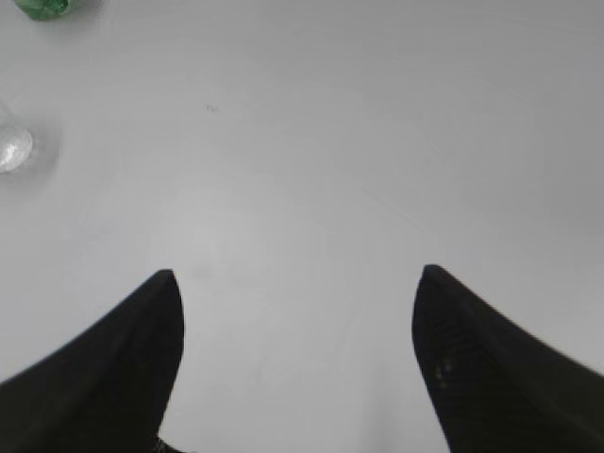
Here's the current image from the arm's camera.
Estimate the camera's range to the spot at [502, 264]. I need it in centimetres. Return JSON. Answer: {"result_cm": 30.0}
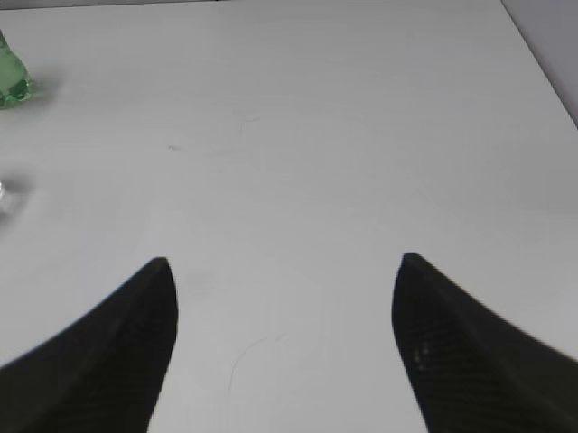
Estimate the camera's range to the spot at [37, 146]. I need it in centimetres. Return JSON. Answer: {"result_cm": 38.8}
